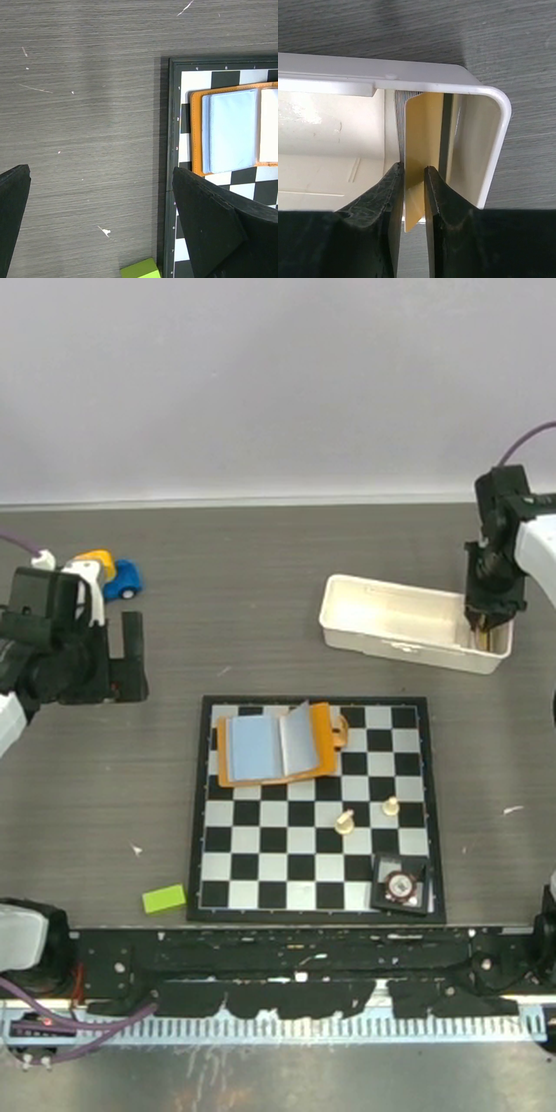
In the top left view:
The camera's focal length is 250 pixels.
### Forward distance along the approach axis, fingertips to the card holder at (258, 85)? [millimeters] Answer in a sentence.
The card holder at (258, 85) lies ahead of the gripper tips, along the gripper axis, by 154 mm.

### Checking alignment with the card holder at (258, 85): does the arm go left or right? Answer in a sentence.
To grasp the card holder at (258, 85), the jaws have to slide right.

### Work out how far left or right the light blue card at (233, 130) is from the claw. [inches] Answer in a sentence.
The off-center distance of the light blue card at (233, 130) from the gripper centerline is 6.1 in to the right.

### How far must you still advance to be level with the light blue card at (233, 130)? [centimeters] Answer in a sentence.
The light blue card at (233, 130) lies ahead of the gripper tips, along the gripper axis, by 11.3 cm.

